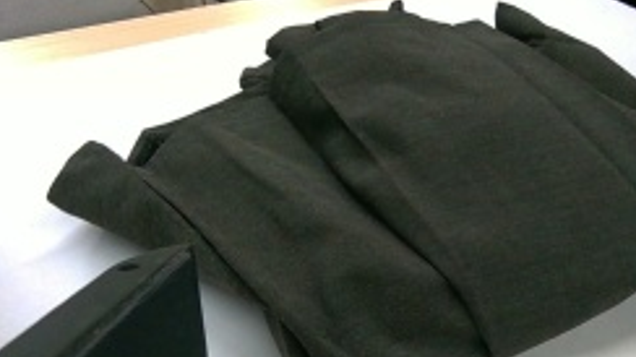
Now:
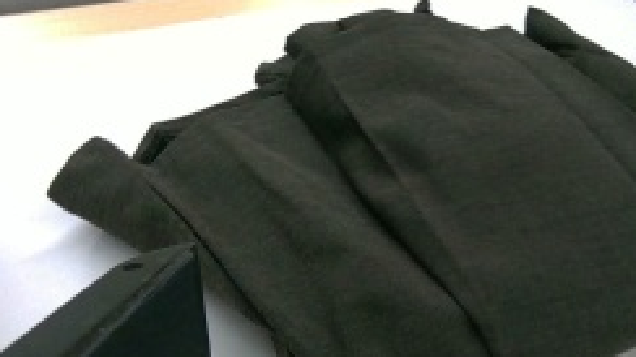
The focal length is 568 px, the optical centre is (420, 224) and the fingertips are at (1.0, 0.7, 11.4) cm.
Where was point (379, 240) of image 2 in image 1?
[362, 220]
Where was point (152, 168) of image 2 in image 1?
[146, 169]
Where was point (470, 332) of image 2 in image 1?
[452, 297]
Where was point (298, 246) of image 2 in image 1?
[286, 229]
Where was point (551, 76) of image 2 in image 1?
[519, 62]
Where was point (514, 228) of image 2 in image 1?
[489, 200]
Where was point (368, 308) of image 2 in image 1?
[355, 280]
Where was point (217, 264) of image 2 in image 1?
[211, 248]
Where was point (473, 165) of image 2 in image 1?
[447, 146]
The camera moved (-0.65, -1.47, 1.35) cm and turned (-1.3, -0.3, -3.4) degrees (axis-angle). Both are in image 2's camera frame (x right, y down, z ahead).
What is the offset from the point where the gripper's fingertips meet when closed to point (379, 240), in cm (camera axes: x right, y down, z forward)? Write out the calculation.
Match in image 1: (362, 220)
Lens distortion: small
Corrected for the turn = (362, 220) rotated by (1.3, 0.3, 3.4) degrees = (366, 204)
Disparity in y = 204 - 240 = -36 px
Pixels from centre = 204 - 224 = -20 px
Depth = (focal length * move down - pixels from centre * move ahead) / disparity = (568 * (-1.47) - (-20) * 1.35) / (-36) = (-834.96 - (-27)) / (-36) = -807.96 / (-36) = 22.4 cm
Right of the camera = (x - centre x) * depth / focal length = (379 - 420) * 22.4 / 568 = -1.6 cm
Down from the camera = (y - centre y) * depth / focal length = (240 - 224) * 22.4 / 568 = 0.6 cm
Offset = (right, down, depth) - fingertips = (-1.6, 0.6, 22.4) - (1.0, 0.7, 11.4) = (-2.6, -0.1, 11.0) cm
Between the fingers? no
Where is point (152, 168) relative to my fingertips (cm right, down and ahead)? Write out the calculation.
Match in image 1: (146, 169)
Lens distortion: small
Corrected for the turn = (146, 169) rotated by (1.3, 0.3, 3.4) degrees = (153, 140)
Disparity in y = 140 - 168 = -28 px
Pixels from centre = 140 - 224 = -84 px
Depth = (focal length * move down - pixels from centre * move ahead) / disparity = (568 * (-1.47) - (-84) * 1.35) / (-28) = (-834.96 - (-113.4)) / (-28) = -721.56 / (-28) = 25.8 cm
Right of the camera = (x - centre x) * depth / focal length = (152 - 420) * 25.8 / 568 = -12.2 cm
Down from the camera = (y - centre y) * depth / focal length = (168 - 224) * 25.8 / 568 = -2.5 cm
Offset = (right, down, depth) - fingertips = (-12.2, -2.5, 25.8) - (1.0, 0.7, 11.4) = (-13.2, -3.2, 14.4) cm
Between the fingers? no
